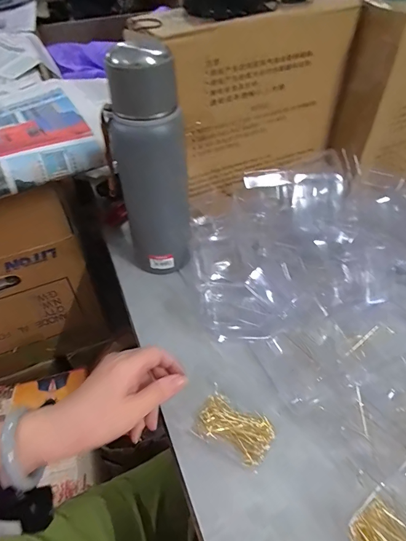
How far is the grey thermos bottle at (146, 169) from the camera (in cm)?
41.8
